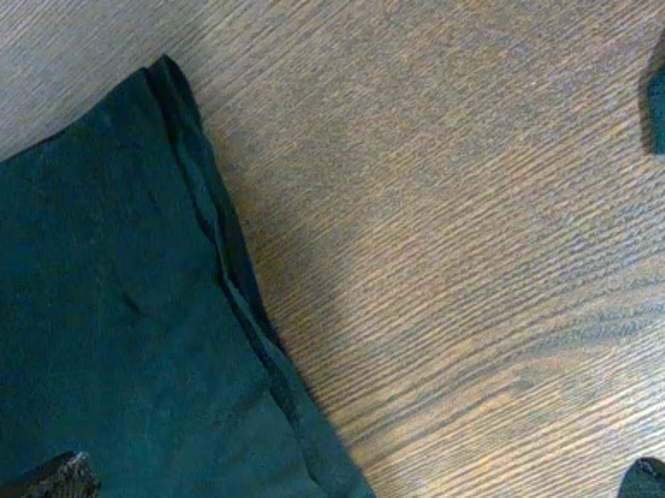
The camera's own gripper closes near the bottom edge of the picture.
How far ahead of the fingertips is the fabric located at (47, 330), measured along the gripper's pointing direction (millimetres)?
173 mm.
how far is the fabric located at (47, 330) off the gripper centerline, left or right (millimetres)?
159 mm left.
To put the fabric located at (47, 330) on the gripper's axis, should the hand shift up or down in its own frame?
Down.
